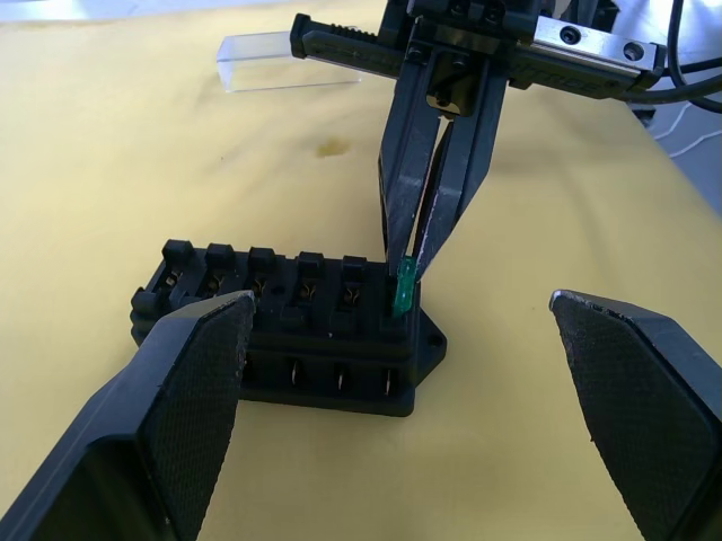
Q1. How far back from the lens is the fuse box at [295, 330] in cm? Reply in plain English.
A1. The photo places the fuse box at [295, 330] at a depth of 13.2 centimeters.

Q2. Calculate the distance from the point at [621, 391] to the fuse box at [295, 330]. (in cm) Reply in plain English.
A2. The Euclidean distance from the point at [621, 391] to the fuse box at [295, 330] measures 8.6 centimeters.

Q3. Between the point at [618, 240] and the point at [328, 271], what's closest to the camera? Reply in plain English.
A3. Comparing the point at [618, 240] and the point at [328, 271], the smaller distance from the camera belongs to the point at [328, 271].

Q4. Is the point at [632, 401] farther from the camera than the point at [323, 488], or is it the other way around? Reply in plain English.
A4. Looking at the point at [632, 401] and the point at [323, 488], the one further back is the point at [323, 488].

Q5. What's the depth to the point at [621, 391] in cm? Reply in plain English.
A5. The distance from the camera to the point at [621, 391] is 7.6 centimeters.

